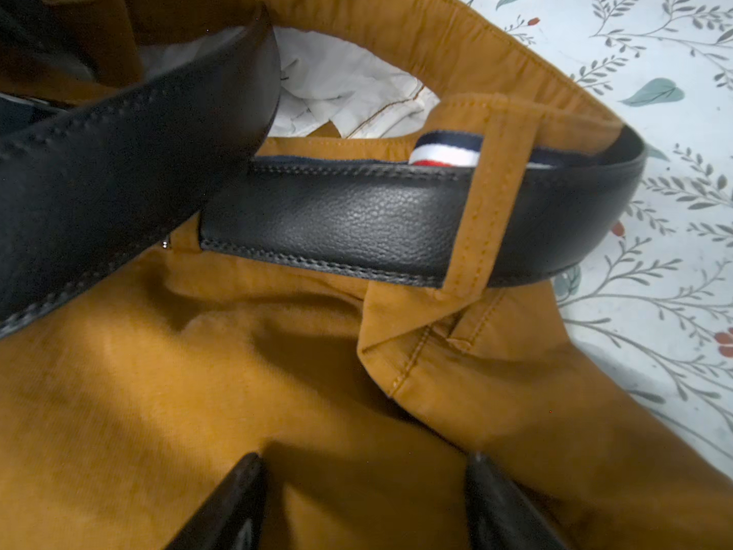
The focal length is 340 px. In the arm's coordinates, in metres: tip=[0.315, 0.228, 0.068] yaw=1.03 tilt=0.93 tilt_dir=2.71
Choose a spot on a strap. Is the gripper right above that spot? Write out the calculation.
Strap: at (23, 219)
Going straight down, the gripper lands at: (372, 471)
Error right in the image ≈ -0.056 m
Error up in the image ≈ 0.040 m
Image right, in the arm's axes = (cos(yaw), sin(yaw)) = (cos(1.03), sin(1.03)) = (0.515, 0.857)
Image up, in the arm's axes = (-sin(yaw), cos(yaw)) = (-0.857, 0.515)
Move = error right × image right + error up × image up = -0.056 × (0.515, 0.857) + 0.040 × (-0.857, 0.515) = (-0.063, -0.027) m
Goal = tip + move = (0.315, 0.228) + (-0.063, -0.027) = (0.252, 0.201) m
Length of the move = √((-0.063)² + (-0.027)²) = 0.069 m
Lined up (within 0.02 m)? 0.069 ≥ 0.02, so no
